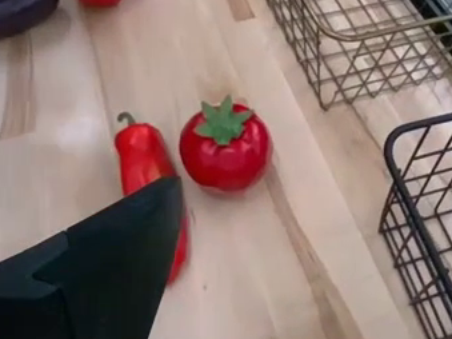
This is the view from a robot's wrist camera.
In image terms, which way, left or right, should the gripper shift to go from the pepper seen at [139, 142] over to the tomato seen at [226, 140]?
Right
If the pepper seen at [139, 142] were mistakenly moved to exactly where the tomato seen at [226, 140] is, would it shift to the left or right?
Right
